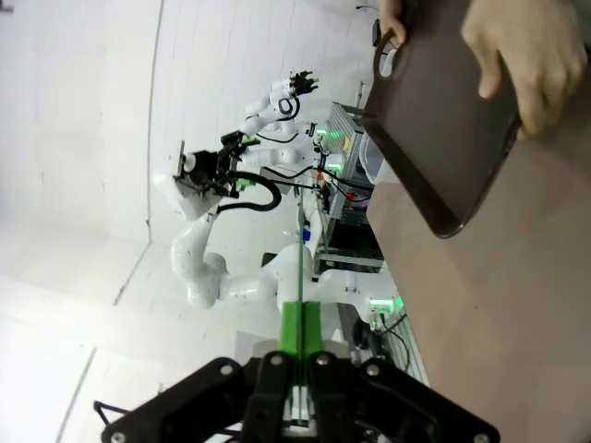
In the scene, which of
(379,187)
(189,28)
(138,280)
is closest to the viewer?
(379,187)

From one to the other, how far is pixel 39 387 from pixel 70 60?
3175 mm

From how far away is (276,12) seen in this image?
8.098 ft

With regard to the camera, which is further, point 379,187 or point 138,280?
point 138,280

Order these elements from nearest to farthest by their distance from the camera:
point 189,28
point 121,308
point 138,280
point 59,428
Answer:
1. point 59,428
2. point 189,28
3. point 121,308
4. point 138,280

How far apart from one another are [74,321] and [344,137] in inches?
120.20

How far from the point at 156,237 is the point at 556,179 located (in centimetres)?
401.9

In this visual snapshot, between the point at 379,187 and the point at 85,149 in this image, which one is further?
the point at 85,149

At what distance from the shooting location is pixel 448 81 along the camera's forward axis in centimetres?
37.4

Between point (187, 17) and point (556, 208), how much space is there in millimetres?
3101

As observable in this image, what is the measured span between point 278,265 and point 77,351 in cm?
267.2

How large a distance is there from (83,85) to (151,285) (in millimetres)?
2298

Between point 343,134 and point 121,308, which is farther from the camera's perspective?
point 121,308

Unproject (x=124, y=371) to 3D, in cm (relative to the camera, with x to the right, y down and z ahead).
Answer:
(-155.5, 129.6, 254.6)

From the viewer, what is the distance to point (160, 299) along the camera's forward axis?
10.773ft

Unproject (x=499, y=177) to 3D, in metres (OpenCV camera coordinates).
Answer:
(0.334, -0.085, 0.463)

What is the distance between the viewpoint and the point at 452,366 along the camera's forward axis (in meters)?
0.50

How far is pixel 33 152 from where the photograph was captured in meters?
3.02

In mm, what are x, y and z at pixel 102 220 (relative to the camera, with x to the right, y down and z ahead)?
(-2372, -118, 3621)

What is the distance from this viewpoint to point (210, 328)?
10.427 feet

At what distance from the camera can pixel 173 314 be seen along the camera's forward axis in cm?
318.8

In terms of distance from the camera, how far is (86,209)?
11.546 feet

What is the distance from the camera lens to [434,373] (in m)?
0.55
